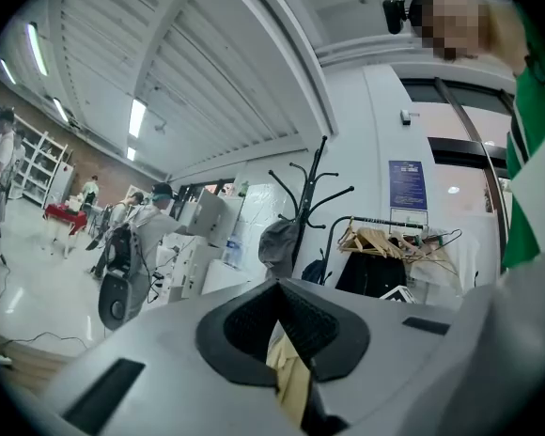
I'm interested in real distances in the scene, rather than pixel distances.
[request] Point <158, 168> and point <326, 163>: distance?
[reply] ~5.70 m
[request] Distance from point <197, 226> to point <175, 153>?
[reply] ~2.98 m
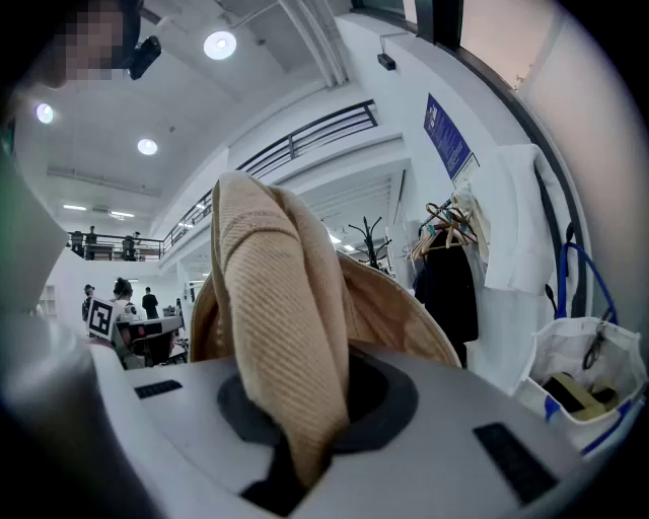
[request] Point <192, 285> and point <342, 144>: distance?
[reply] ~4.80 m
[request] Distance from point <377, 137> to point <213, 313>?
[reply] ~1.99 m
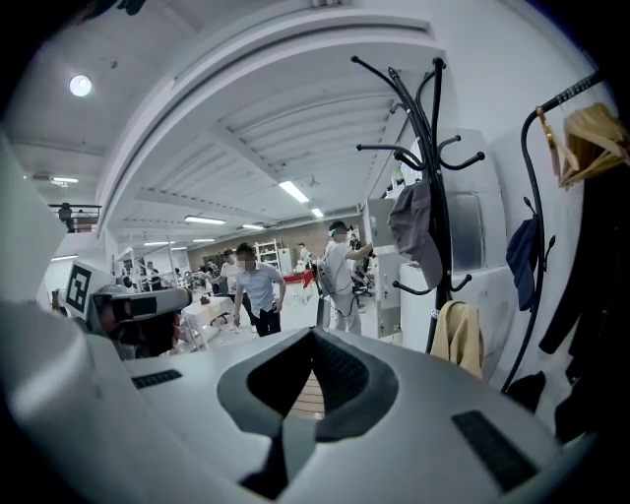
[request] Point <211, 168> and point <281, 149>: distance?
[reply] ~1.15 m
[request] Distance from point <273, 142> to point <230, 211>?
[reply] ~2.82 m
